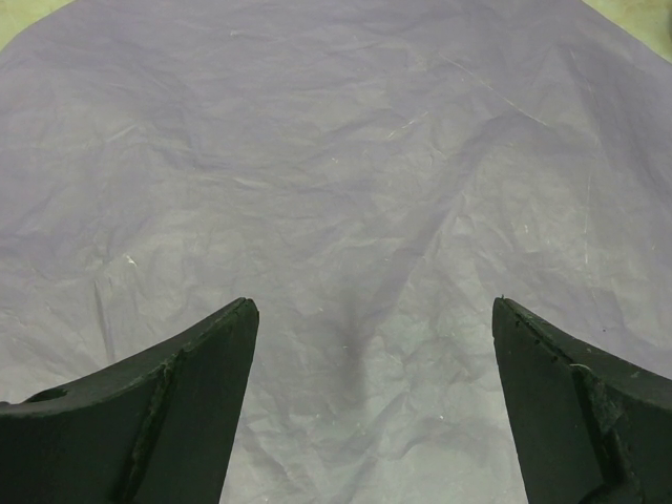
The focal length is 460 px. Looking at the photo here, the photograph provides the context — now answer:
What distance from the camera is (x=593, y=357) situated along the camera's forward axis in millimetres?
91

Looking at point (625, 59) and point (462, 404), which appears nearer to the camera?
point (462, 404)

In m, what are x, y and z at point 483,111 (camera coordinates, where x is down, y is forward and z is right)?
(-0.090, 0.285, 0.095)

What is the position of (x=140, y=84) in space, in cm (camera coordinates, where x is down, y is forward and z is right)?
(-10.1, 28.2, -11.7)

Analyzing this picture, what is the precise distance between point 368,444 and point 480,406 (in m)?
0.061

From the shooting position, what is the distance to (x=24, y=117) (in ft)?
0.900

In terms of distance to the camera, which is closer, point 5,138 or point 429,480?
point 429,480

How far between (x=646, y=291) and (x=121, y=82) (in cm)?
33.5

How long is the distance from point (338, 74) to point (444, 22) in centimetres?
8.7

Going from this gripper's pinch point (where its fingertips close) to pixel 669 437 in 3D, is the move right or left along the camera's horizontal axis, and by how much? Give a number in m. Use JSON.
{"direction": "right", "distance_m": 0.032}

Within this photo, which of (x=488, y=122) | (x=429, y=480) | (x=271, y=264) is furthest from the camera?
(x=488, y=122)

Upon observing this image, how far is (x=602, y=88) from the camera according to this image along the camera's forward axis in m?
0.294

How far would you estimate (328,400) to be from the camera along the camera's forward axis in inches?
9.11

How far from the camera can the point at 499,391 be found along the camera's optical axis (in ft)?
0.766

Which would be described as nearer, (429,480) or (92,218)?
(429,480)

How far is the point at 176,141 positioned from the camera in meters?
0.272

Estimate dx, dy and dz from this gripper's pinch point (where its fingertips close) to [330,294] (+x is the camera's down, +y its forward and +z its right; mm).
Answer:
(4, 99, -15)

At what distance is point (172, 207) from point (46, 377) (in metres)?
0.104

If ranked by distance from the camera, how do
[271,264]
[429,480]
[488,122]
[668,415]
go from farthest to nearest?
[488,122]
[271,264]
[429,480]
[668,415]

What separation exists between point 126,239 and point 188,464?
0.183 metres

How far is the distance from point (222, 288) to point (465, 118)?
0.181 metres

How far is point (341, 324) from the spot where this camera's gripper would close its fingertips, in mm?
96

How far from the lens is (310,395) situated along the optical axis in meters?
0.232

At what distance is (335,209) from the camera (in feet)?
0.863

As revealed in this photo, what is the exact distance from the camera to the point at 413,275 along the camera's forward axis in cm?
25.1

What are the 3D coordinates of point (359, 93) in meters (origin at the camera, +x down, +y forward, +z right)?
(-0.100, 0.287, 0.015)

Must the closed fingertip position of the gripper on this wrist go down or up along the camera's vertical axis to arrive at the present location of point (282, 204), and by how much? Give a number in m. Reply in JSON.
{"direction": "up", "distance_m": 0.047}
